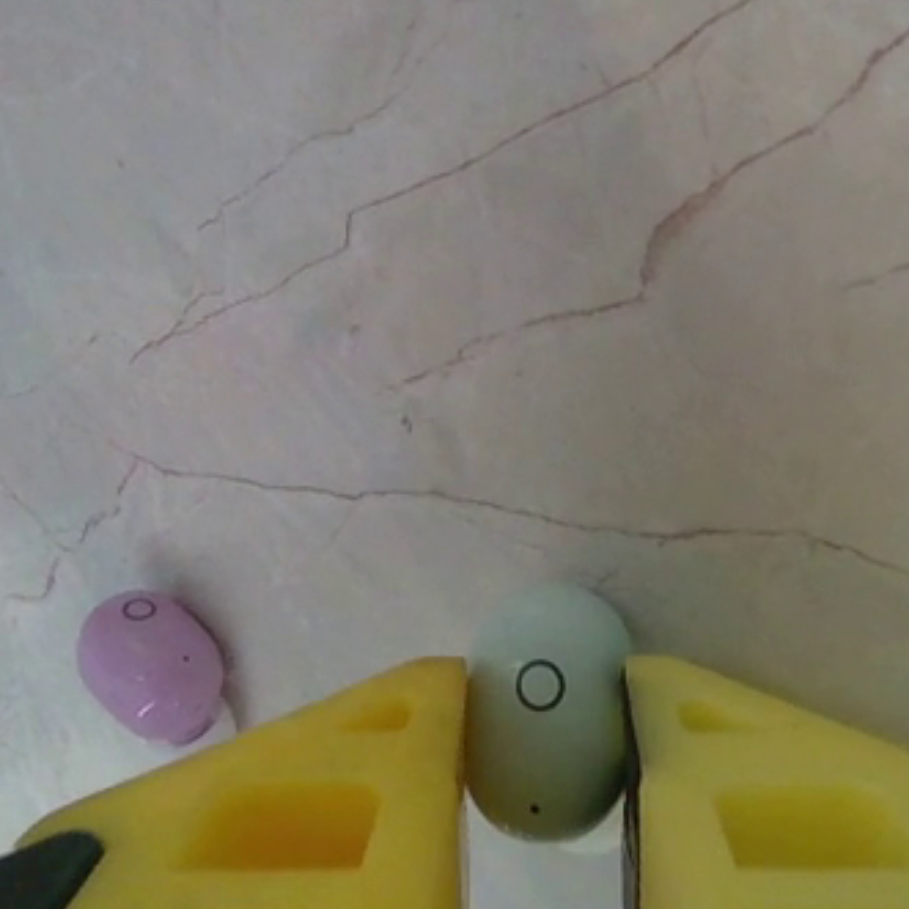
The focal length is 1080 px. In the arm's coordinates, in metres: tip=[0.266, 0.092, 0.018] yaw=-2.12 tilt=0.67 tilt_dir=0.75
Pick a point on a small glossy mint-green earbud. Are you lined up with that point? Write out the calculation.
Small glossy mint-green earbud: pixel (545, 729)
Going straight down, the gripper lands at: (548, 715)
Gap right in the image ≈ 0.005 m
Gap up in the image ≈ 0.005 m
Image right, in the arm's axes = (cos(yaw), sin(yaw)) = (cos(-2.12), sin(-2.12)) = (-0.522, -0.853)
Image up, in the arm's axes = (-sin(yaw), cos(yaw)) = (0.853, -0.522)
Move = gap right × image right + gap up × image up = 0.005 × (-0.522, -0.853) + 0.005 × (0.853, -0.522) = (0.002, -0.007) m
New position = tip + move = (0.266, 0.092) + (0.002, -0.007) = (0.268, 0.085) m
Length of the move = √(0.002² + (-0.007)²) = 0.007 m
Lined up (within 0.02 m)? 0.007 < 0.02, so yes
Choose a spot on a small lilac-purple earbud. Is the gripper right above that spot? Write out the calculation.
Small lilac-purple earbud: pixel (152, 663)
Going straight down, the gripper lands at: (548, 715)
Gap right in the image ≈ -0.066 m
Gap up in the image ≈ -0.024 m (measured parallel to the ground, though from here the point appears above the landing spot)
Image right, in the arm's axes = (cos(yaw), sin(yaw)) = (cos(-2.12), sin(-2.12)) = (-0.522, -0.853)
Image up, in the arm's axes = (-sin(yaw), cos(yaw)) = (0.853, -0.522)
Move = gap right × image right + gap up × image up = -0.066 × (-0.522, -0.853) + (-0.024) × (0.853, -0.522) = (0.014, 0.069) m
New position = tip + move = (0.266, 0.092) + (0.014, 0.069) = (0.280, 0.161) m
Length of the move = √(0.014² + 0.069²) = 0.070 m
Lined up (within 0.02 m)? 0.070 ≥ 0.02, so no
